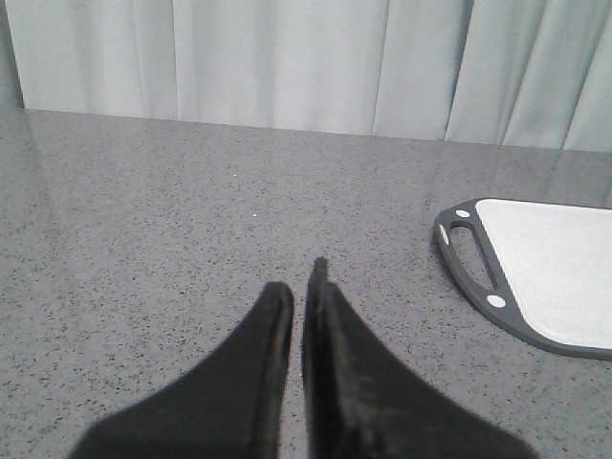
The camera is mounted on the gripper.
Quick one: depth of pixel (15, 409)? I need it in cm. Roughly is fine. 30 centimetres
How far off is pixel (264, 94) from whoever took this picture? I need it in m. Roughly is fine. 0.74 metres
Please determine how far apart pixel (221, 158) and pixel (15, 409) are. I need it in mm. 412 millimetres
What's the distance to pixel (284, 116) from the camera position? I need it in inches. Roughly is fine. 30 inches
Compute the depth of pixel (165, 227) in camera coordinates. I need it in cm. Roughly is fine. 49 centimetres
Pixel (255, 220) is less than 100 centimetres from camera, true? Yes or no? yes
